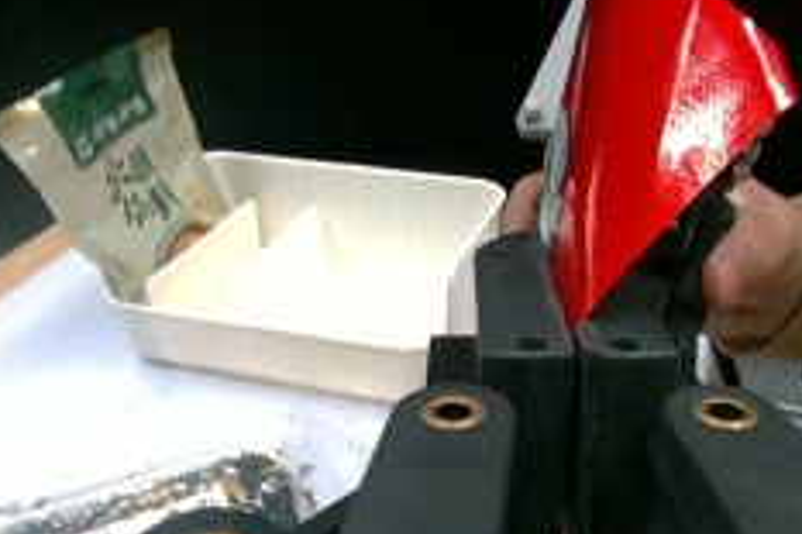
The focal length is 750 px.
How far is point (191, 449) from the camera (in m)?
0.416
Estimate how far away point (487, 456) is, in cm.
7.1
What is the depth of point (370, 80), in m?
1.068
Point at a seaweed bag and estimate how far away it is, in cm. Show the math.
Pixel: (98, 136)
Edges: (74, 74), (172, 252)
Size in the image = sqrt((172 - 74)^2 + (252 - 74)^2) = 203 px
Real size: about 11.8 cm
Depth = focal length * real size / size in the image = 750 * 11.8 / 203 = 43.6 cm
